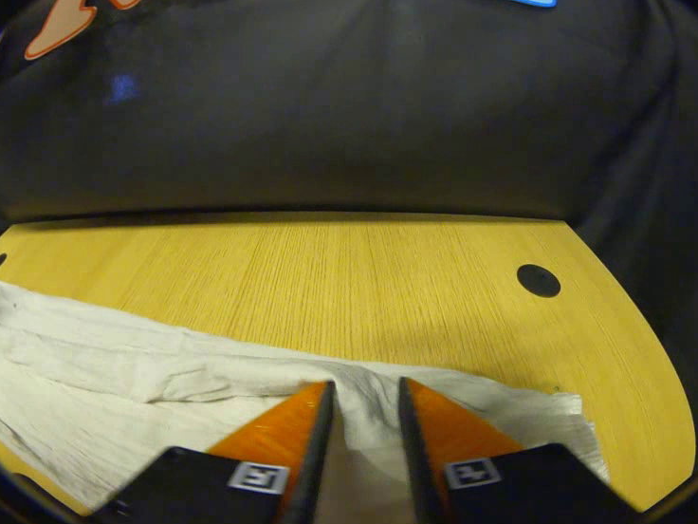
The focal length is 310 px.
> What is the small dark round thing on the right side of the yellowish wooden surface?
It looks like a round black cap or hole cover set into the tabletop.
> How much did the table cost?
I can't tell the table's price from this photo.
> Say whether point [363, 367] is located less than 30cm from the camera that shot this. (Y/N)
Y
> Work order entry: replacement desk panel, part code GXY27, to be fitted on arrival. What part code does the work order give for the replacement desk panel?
The part code given is GXY27.
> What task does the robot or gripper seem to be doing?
It seems to be handling a piece of white cloth, perhaps to fold or spread it.
